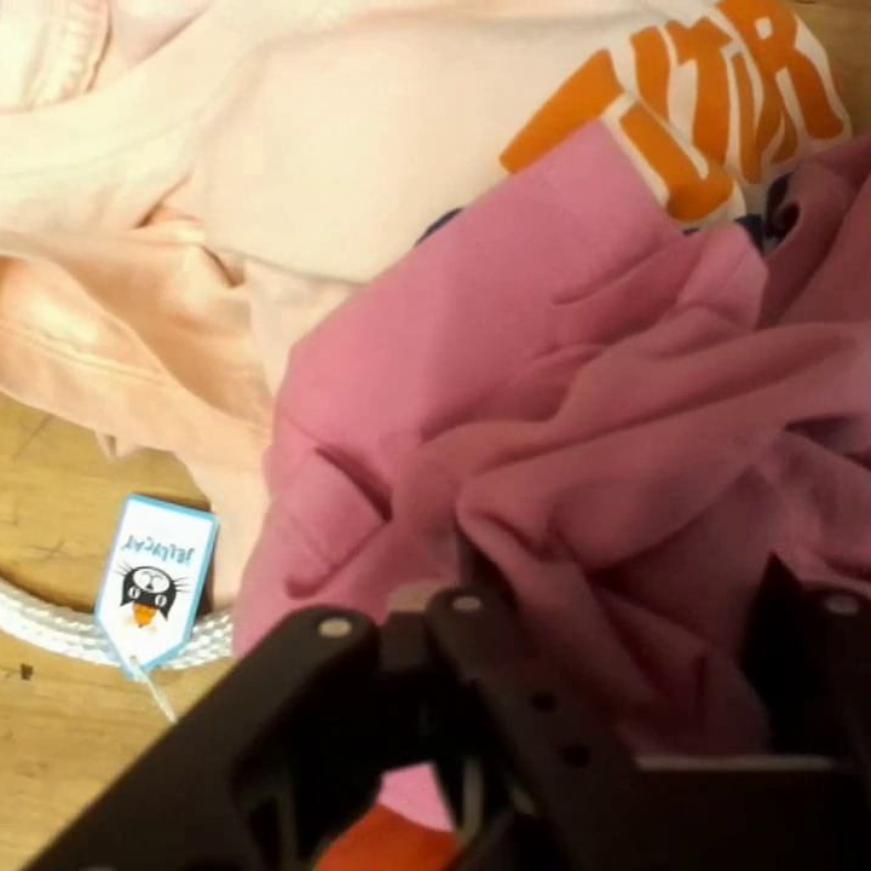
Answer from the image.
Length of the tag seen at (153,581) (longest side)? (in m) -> About 0.055 metres
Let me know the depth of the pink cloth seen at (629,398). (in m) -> About 0.137 metres
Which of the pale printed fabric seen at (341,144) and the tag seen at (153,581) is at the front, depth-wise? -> The pale printed fabric
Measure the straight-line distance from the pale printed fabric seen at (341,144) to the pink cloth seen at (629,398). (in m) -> About 0.094 metres
